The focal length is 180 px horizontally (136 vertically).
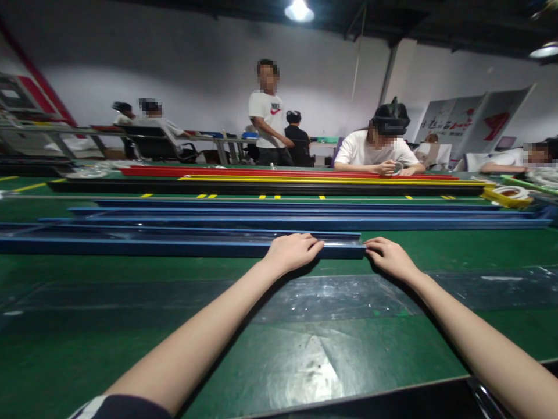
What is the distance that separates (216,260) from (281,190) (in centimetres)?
45.6

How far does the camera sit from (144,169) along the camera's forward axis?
111.0 centimetres

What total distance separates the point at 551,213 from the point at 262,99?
232.1 cm

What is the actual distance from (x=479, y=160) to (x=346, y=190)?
2.12 m

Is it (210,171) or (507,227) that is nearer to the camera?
(507,227)

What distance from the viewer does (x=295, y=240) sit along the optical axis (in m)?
0.34

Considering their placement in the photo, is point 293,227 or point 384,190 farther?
point 384,190

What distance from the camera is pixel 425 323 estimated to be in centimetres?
21.8

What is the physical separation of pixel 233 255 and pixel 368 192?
0.61m

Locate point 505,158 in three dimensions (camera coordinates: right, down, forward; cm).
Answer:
(186.0, -57.2, 111.3)

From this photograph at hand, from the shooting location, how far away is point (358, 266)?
1.110 feet

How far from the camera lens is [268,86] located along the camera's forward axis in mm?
1780

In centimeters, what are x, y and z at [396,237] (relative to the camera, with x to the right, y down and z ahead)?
(30.5, 9.8, 42.6)

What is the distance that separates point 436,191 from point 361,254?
2.408ft

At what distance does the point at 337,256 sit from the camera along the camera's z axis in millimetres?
362

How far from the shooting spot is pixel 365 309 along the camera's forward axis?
0.819ft

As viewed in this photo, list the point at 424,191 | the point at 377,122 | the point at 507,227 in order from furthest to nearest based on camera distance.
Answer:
the point at 377,122
the point at 424,191
the point at 507,227

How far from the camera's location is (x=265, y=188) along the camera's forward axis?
0.80m

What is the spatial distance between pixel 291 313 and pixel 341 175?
82.4 centimetres

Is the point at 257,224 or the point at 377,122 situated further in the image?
the point at 377,122

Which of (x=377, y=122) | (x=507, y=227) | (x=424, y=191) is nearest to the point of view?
(x=507, y=227)

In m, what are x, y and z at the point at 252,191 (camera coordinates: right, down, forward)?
(-0.097, -0.095, 0.795)

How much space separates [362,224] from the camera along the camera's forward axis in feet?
1.47
